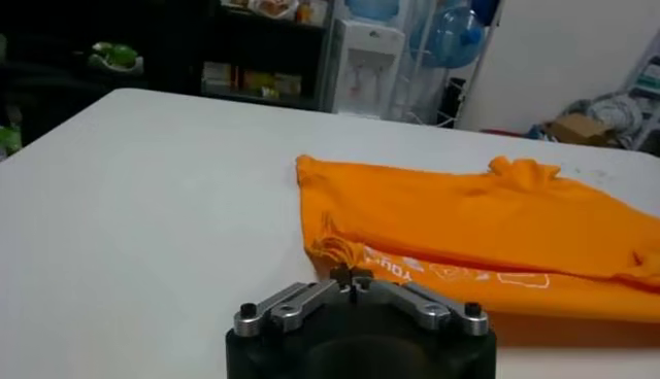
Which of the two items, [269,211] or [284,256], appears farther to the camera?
[269,211]

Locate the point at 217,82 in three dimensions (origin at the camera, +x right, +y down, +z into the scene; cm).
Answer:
(-61.0, -57.7, 179.7)

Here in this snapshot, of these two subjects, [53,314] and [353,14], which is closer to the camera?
[53,314]

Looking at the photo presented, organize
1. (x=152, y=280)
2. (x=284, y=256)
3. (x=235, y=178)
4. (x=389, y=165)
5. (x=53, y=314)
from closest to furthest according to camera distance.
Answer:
(x=53, y=314), (x=152, y=280), (x=284, y=256), (x=235, y=178), (x=389, y=165)

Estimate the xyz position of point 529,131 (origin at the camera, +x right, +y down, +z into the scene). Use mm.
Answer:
(1304, -396, 2219)

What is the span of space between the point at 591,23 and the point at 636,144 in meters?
0.836

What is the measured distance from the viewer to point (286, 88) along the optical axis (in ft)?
6.087

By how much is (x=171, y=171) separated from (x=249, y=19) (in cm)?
134.7

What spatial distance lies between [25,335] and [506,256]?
1.319 feet

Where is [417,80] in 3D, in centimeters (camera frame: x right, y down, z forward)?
(52.5, -67.9, 207.9)

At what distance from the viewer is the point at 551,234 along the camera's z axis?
406 millimetres

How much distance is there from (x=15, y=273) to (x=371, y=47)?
1.565 m

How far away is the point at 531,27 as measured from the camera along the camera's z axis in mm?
2000

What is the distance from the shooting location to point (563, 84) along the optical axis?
2.225 m

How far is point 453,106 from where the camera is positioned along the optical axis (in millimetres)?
1974

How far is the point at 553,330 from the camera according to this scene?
289 millimetres

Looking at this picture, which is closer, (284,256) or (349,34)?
(284,256)

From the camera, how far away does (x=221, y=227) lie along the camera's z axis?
334mm

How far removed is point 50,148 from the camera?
39.7 centimetres

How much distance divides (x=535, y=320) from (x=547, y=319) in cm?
1.3

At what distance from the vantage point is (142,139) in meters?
0.454

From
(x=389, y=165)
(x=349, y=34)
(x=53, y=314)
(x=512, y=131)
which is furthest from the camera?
(x=512, y=131)

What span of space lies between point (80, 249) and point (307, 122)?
1.339ft
